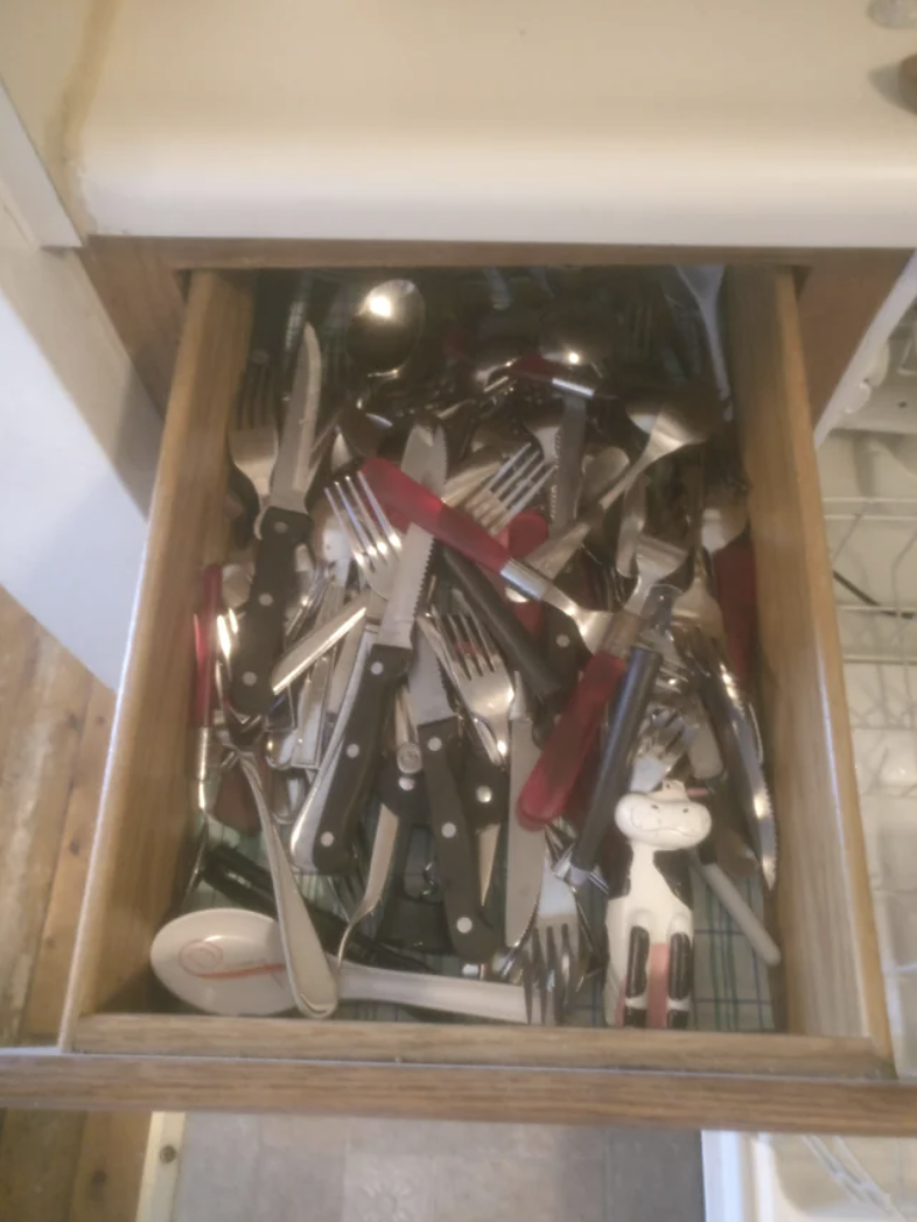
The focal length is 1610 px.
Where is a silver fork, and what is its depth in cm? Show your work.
Location: (552, 952)
Edges: (548, 856), (548, 1025)
Apparent size = 1025 - 856 = 169 px
Actual size: about 7.9 cm
Depth = focal length * actual size / apparent size = 1610 * 7.9 / 169 = 75.3 cm
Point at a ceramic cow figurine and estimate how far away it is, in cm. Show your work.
Location: (652, 911)
Edges: (644, 1025), (664, 784)
Apparent size = sqrt((664 - 644)^2 + (1025 - 784)^2) = 242 px
Actual size: about 11.1 cm
Depth = focal length * actual size / apparent size = 1610 * 11.1 / 242 = 73.8 cm
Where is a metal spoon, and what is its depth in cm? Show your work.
Location: (292, 914)
Edges: (246, 753), (324, 1017)
Apparent size = sqrt((324 - 246)^2 + (1017 - 753)^2) = 275 px
Actual size: about 12.4 cm
Depth = focal length * actual size / apparent size = 1610 * 12.4 / 275 = 72.6 cm
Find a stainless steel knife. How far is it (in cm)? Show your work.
Location: (382, 669)
Edges: (330, 871), (440, 432)
Apparent size = sqrt((440 - 330)^2 + (871 - 432)^2) = 453 px
Actual size: about 22.1 cm
Depth = focal length * actual size / apparent size = 1610 * 22.1 / 453 = 78.5 cm
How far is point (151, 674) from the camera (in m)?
0.728
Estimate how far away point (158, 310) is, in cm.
81.8
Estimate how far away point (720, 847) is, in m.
0.768
